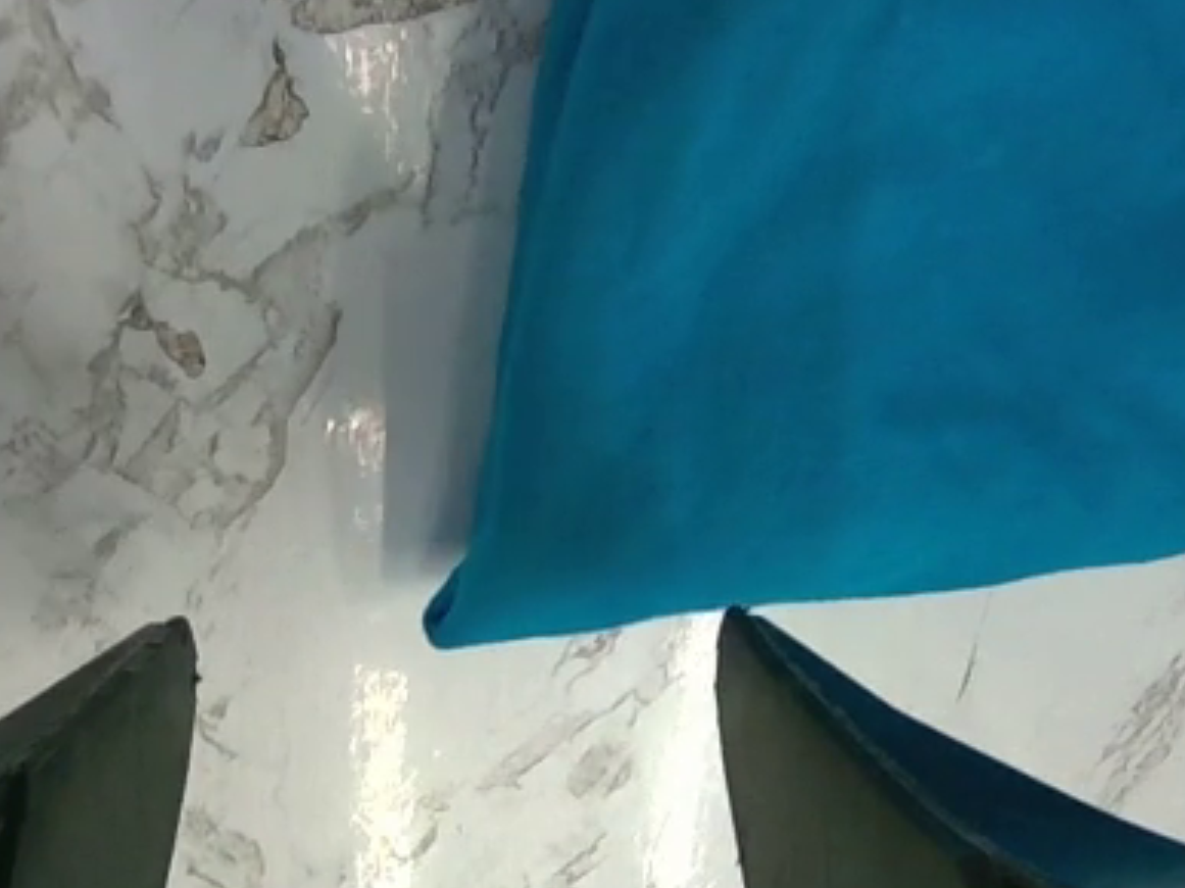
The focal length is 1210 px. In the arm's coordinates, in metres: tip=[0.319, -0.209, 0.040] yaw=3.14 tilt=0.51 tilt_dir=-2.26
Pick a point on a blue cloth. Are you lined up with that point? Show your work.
Blue cloth: at (975, 231)
Spot straight below the gripper: (390, 547)
Gap right in the picture: about 0.079 m
Gap up in the picture: about 0.042 m
Picture right, in the arm's axes = (cos(yaw), sin(yaw)) = (cos(3.14), sin(3.14)) = (-1.000, 0.002)
Picture up, in the arm's axes = (-sin(yaw), cos(yaw)) = (-0.002, -1.000)
Move = gap right * picture right + gap up * picture up = 0.079 * (-1.000, 0.002) + 0.042 * (-0.002, -1.000) = (-0.079, -0.042) m
Target = tip + move = (0.319, -0.209) + (-0.079, -0.042) = (0.240, -0.251) m
Length of the move = sqrt((-0.079)^2 + (-0.042)^2) = 0.089 m
Lined up (within 0.02 m)? 0.089 >= 0.02, so no
